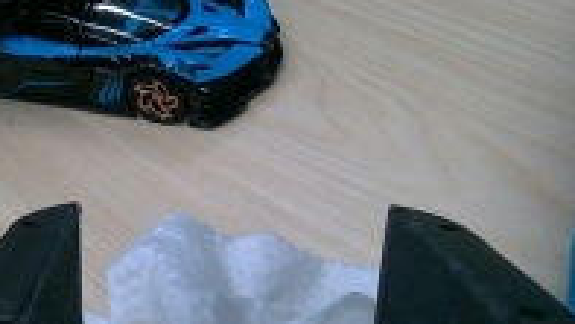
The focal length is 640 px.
**Question:** How far is it from the car at [91, 30] over to pixel [237, 173]?
A: 7.4 cm
B: 14.6 cm
**Answer:** A

**Question:** Say the depth of pixel [360, 65].
A: 23.7 cm
B: 50.5 cm
**Answer:** A

**Question:** how far is pixel [360, 65] from pixel [485, 94] in real life
A: 9.3 cm
B: 4.3 cm
**Answer:** B

**Question:** Estimate the camera's range to pixel [331, 77].
A: 11.9 cm
B: 23.4 cm
C: 6.1 cm
D: 3.1 cm
**Answer:** B

